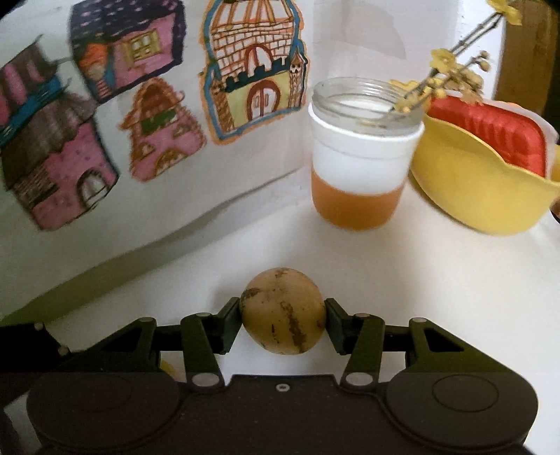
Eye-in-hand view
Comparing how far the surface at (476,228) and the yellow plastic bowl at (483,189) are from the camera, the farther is the surface at (476,228).
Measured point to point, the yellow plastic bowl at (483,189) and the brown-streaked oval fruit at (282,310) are 170 mm apart.
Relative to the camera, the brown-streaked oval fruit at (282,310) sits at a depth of 117 mm.
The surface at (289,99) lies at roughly 166 mm from the camera.
